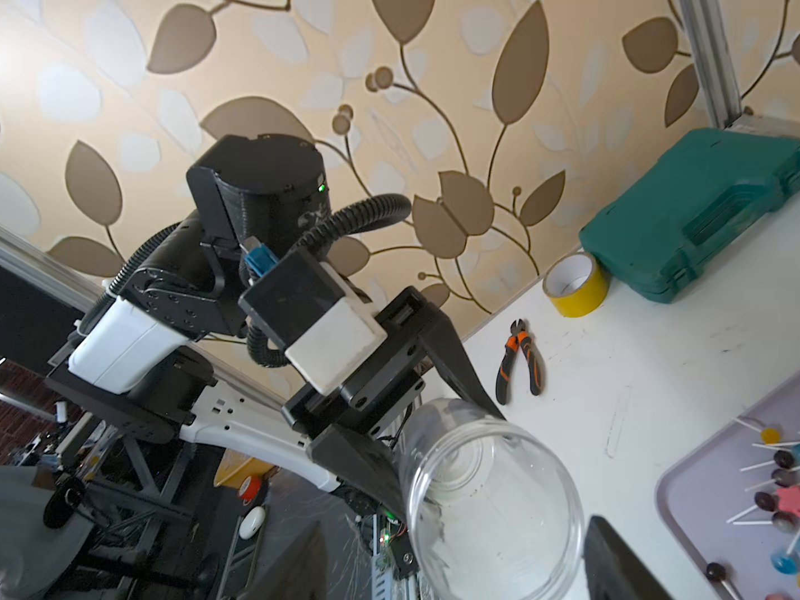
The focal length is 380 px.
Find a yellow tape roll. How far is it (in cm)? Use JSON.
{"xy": [572, 285], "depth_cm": 61.3}
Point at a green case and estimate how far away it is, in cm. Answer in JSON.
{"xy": [725, 178], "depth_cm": 49.4}
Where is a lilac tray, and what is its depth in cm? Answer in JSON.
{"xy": [700, 488], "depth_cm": 36.4}
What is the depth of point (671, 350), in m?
0.463
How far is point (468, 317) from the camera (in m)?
0.799
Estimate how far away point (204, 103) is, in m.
0.550
